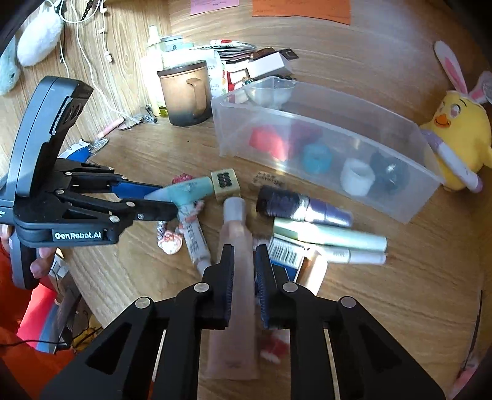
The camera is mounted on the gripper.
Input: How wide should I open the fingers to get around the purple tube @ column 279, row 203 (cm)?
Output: Around 2 cm
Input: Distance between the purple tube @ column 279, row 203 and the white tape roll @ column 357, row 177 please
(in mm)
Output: Around 86 mm
